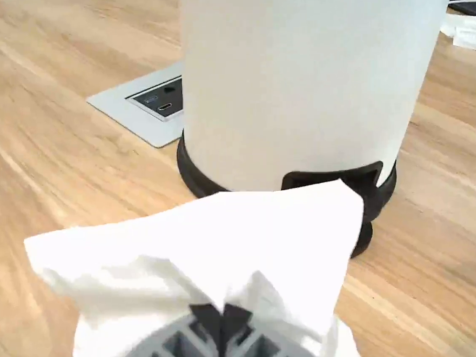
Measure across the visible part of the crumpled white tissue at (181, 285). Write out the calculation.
True span ~ 8.9 cm
Opposite edges: (50, 287), (342, 284)
Apparent span = sqrt((342 - 50)**2 + (287 - 284)**2) = 292 px
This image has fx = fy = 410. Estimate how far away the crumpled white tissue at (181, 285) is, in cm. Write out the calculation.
Distance = focal length * true span / apparent span = 410 * 8.9 / 292 = 12.5 cm
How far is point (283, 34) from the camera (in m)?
0.204
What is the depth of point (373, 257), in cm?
27.2
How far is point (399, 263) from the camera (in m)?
0.268
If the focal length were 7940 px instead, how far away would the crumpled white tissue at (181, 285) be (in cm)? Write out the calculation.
Distance = focal length * true span / apparent span = 7940 * 8.9 / 292 = 242.0 cm
